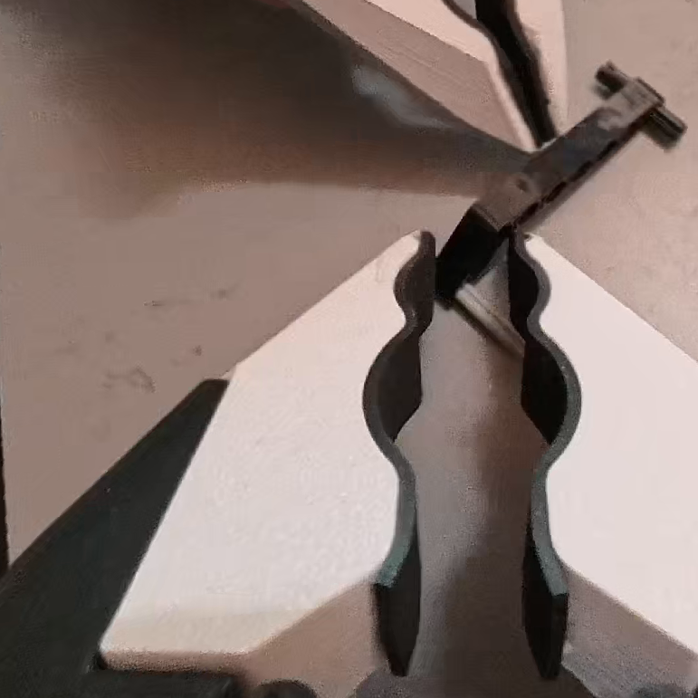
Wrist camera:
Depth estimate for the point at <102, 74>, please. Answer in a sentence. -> The point at <102, 74> is at a depth of 7.7 inches.
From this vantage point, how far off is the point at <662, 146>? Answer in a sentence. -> From the lens, the point at <662, 146> is about 6.0 inches away.
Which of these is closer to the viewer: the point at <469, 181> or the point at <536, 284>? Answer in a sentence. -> In the comparison between the point at <469, 181> and the point at <536, 284>, the closer to the camera is the point at <536, 284>.
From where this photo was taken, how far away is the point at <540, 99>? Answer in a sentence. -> The point at <540, 99> is at a depth of 5.5 inches.
